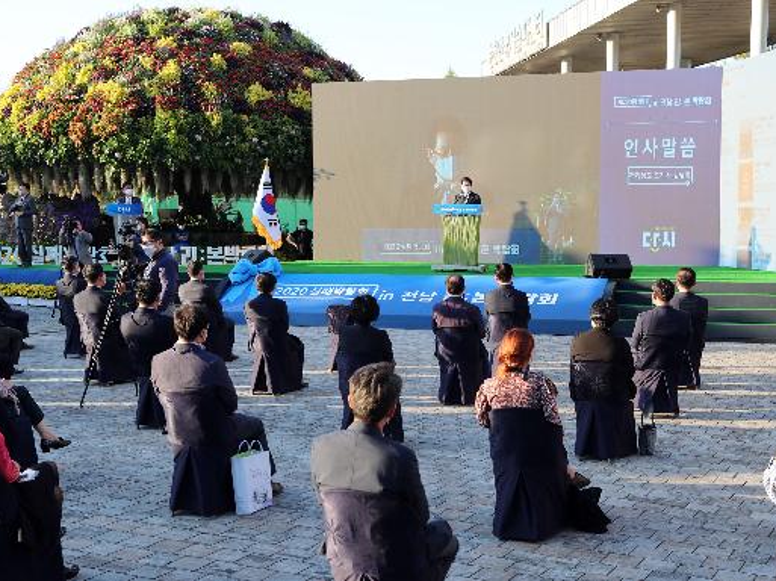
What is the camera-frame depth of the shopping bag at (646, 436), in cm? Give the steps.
Edge pixels: (646, 422), (646, 455)
Physical size across the line of sight ≈ 28.6 cm
Size in pixels = 455 − 422 = 33 px
Focal length ≈ 970 px
Depth = focal length × physical size ÷ size in pixels = 970 × 28.6 ÷ 33 = 840.7 cm
